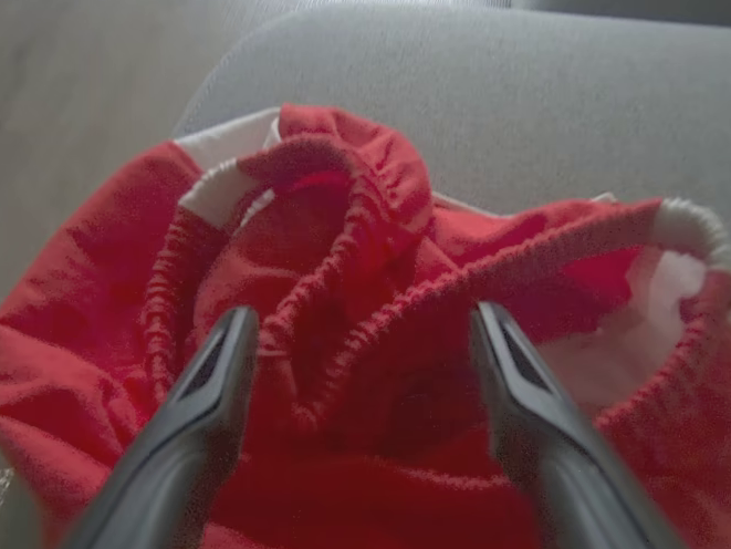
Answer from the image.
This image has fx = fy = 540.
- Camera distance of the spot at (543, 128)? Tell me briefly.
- 240mm.
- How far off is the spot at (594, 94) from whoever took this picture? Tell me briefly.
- Maybe 244mm.
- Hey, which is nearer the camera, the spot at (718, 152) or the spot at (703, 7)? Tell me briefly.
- The spot at (718, 152).
